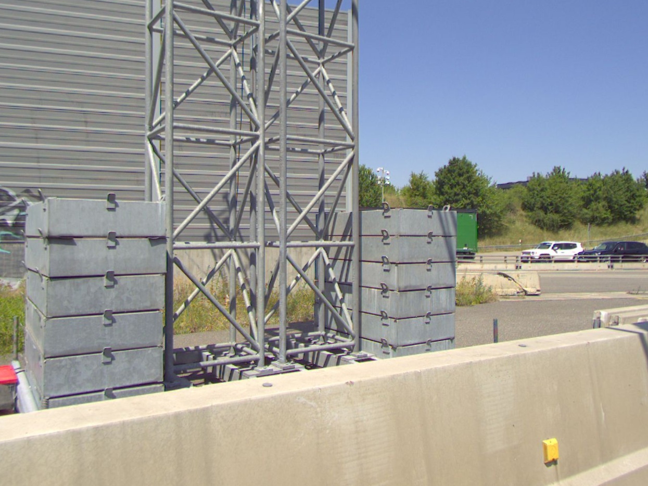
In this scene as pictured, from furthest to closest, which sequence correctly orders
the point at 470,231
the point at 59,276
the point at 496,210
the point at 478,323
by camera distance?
the point at 496,210
the point at 470,231
the point at 478,323
the point at 59,276

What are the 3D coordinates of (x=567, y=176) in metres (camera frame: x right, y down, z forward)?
(33.56, -8.92, 74.62)

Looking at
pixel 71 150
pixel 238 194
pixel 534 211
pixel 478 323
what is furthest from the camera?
pixel 534 211

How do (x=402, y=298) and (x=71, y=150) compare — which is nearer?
(x=402, y=298)

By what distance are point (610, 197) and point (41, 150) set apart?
8201cm

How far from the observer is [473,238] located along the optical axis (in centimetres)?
4129

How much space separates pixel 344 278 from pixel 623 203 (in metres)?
86.4

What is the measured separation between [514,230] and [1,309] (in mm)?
67053

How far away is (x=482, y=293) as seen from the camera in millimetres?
11504

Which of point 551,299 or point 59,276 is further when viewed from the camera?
point 551,299

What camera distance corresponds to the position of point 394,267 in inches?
184

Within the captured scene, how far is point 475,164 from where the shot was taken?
67.4m

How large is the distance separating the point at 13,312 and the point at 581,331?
794 centimetres

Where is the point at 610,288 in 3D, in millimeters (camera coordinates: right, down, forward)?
(7226, 1092, 13841)

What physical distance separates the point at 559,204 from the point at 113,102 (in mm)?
71770

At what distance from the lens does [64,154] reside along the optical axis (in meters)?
8.77

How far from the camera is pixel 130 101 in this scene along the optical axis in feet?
30.0

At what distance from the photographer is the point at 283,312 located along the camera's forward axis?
8.50 metres

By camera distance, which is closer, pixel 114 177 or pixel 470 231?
pixel 114 177

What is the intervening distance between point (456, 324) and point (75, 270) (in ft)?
20.2

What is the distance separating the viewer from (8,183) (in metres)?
8.48

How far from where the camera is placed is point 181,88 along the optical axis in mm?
4321

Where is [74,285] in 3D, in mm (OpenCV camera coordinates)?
(-1560, 258, 3085)
